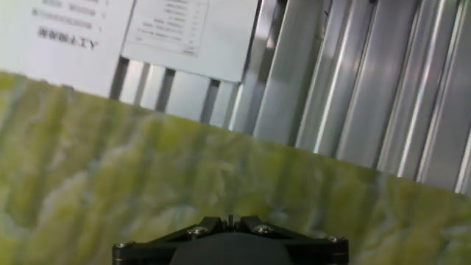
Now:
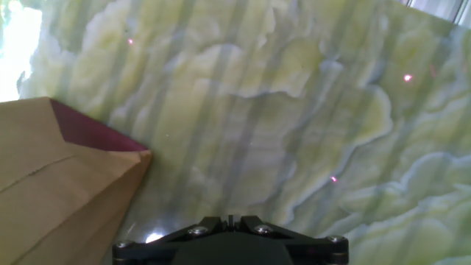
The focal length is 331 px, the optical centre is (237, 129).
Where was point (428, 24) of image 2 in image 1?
[356, 173]
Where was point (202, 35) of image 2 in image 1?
[158, 201]
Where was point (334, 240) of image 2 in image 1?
on the gripper
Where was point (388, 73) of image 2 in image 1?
[329, 218]
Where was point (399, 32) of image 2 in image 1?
[333, 182]
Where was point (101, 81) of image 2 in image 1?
[59, 254]
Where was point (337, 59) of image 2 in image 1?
[283, 210]
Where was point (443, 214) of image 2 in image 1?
out of view
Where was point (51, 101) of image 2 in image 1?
out of view
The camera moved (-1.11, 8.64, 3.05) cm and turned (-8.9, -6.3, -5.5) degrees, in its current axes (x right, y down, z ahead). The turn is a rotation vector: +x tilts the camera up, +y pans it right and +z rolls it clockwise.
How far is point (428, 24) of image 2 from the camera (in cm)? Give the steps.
Match in image 1: (356, 173)
Lens distortion: small
Corrected for the turn = (356, 173) rotated by (8.9, 6.3, 5.5) degrees = (395, 136)
Disparity in y = 136 - 24 = 112 px
Pixels from centre = 136 - 129 = 7 px
Depth = (focal length * move down - pixels from centre * move ahead) / disparity = (331 * 8.64 - 7 * 3.05) / 112 = (2859.84 - 21.35) / 112 = 2838.49 / 112 = 25.3 cm
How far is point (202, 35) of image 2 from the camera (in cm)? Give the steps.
Match in image 1: (158, 201)
Lens distortion: small
Corrected for the turn = (158, 201) rotated by (8.9, 6.3, 5.5) degrees = (193, 142)
Disparity in y = 142 - 35 = 107 px
Pixels from centre = 142 - 129 = 13 px
Depth = (focal length * move down - pixels from centre * move ahead) / disparity = (331 * 8.64 - 13 * 3.05) / 107 = (2859.84 - 39.65) / 107 = 2820.19 / 107 = 26.4 cm
